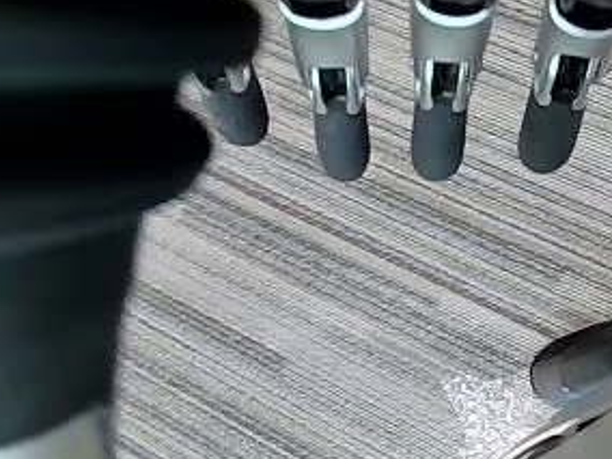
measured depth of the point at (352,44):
15.1 centimeters.
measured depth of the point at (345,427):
62.1 centimeters.
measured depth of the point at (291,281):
66.6 centimeters.
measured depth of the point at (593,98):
57.5 centimeters.
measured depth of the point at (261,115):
18.3 centimeters.
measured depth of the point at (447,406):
58.7 centimeters.
